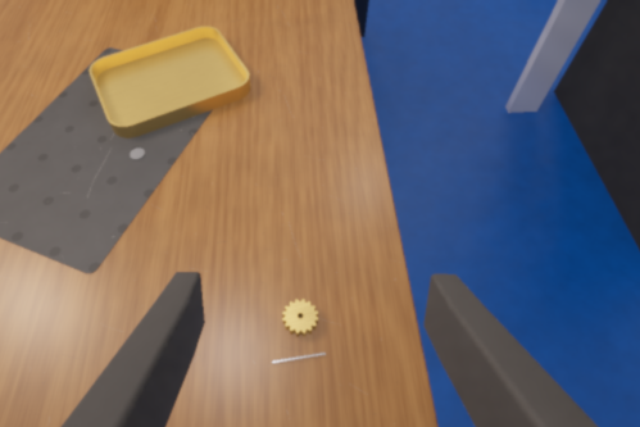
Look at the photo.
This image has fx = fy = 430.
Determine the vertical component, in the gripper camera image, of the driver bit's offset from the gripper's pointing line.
down by 20.8 cm
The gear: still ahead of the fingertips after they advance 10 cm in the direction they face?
yes
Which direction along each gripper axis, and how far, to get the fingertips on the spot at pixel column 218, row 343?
left by 8.2 cm, down by 20.4 cm, forward by 23.7 cm
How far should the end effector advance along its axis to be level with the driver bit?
22.1 cm
